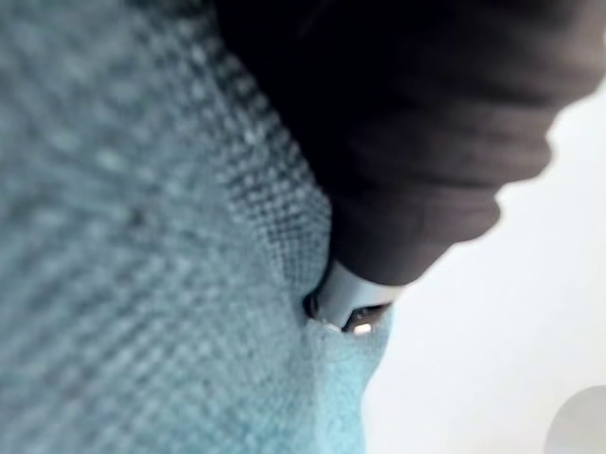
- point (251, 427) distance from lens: 0.059 m.
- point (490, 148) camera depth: 0.066 m.
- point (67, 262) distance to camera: 0.033 m.
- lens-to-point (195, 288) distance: 0.046 m.
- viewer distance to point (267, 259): 0.063 m.
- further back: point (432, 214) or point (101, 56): Point (432, 214).
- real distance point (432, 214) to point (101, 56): 0.074 m.
